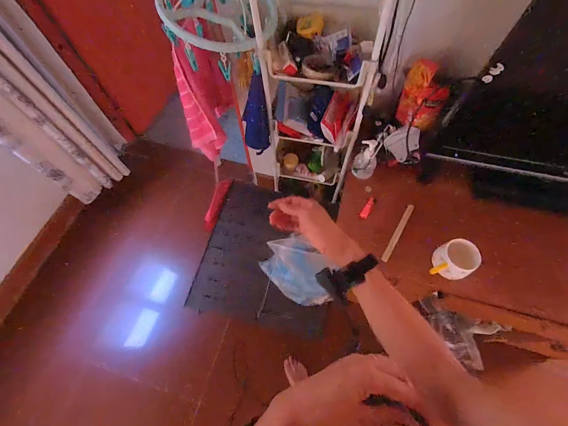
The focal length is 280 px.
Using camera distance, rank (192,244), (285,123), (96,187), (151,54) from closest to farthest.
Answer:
(285,123) → (96,187) → (151,54) → (192,244)

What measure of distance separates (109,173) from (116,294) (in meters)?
0.863

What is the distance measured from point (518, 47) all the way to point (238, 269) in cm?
99.7

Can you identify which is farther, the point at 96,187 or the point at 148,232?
the point at 148,232

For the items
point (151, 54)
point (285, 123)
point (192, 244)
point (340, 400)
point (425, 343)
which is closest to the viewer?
point (340, 400)

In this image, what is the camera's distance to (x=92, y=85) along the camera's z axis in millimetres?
1675

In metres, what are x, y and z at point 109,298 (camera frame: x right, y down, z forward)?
(-1.147, 0.561, 1.814)

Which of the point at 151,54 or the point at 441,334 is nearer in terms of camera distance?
the point at 441,334

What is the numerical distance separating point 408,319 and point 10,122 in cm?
164.0

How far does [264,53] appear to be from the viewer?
2.270 feet

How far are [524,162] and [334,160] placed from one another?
588 millimetres

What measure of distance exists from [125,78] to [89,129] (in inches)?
22.26

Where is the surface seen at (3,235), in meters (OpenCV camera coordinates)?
(-1.327, 0.105, 1.305)

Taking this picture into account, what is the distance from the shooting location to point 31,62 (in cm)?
114.9

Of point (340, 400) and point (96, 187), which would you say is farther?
point (96, 187)

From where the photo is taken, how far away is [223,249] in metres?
1.066

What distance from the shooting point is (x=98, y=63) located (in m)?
1.665

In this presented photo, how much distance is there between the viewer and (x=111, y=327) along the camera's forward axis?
203.5 cm

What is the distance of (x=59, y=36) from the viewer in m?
1.452

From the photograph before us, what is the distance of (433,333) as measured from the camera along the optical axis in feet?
1.337

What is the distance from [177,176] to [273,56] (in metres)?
1.664

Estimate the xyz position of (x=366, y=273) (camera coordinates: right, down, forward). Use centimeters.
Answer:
(13.6, 10.0, 45.3)

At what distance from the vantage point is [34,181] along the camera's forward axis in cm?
139.8
